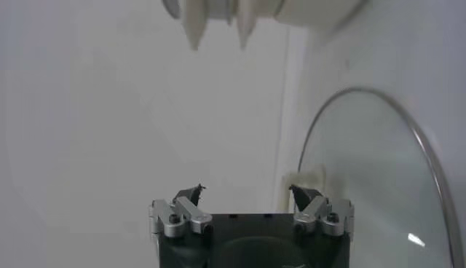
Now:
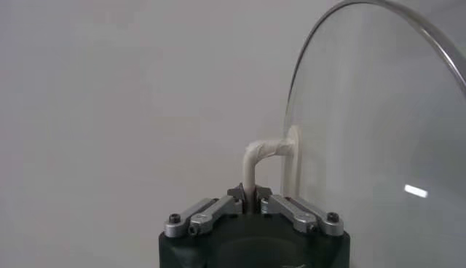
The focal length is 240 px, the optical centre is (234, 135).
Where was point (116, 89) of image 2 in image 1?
[85, 127]
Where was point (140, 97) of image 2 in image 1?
[108, 136]
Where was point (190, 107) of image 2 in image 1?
[153, 146]
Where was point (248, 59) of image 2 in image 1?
[207, 107]
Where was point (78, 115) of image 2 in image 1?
[45, 149]
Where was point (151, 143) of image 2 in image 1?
[114, 178]
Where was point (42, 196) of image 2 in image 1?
out of view
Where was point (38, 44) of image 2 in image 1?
[13, 83]
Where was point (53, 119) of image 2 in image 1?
[19, 152]
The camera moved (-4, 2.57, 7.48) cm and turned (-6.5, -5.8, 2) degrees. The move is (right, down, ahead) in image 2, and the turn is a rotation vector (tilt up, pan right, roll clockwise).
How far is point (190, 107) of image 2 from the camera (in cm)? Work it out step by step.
Same point in image 1: (153, 146)
Lens distortion: small
With the camera's turn undone = (153, 146) rotated by (6.5, 5.8, -2) degrees = (179, 121)
Disparity in y = 121 - 107 = 14 px
Pixels from centre = 121 - 135 = -14 px
Depth = (focal length * move down - pixels from centre * move ahead) / disparity = (240 * 2.57 - (-14) * 7.48) / 14 = (616.8 - (-104.72)) / 14 = 721.52 / 14 = 51.5 cm
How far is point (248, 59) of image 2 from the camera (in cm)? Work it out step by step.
Same point in image 1: (207, 107)
Lens distortion: small
With the camera's turn undone = (207, 107) rotated by (6.5, 5.8, -2) degrees = (230, 80)
Disparity in y = 80 - 59 = 21 px
Pixels from centre = 80 - 135 = -55 px
Depth = (focal length * move down - pixels from centre * move ahead) / disparity = (240 * 2.57 - (-55) * 7.48) / 21 = (616.8 - (-411.4)) / 21 = 1028.2 / 21 = 49.0 cm
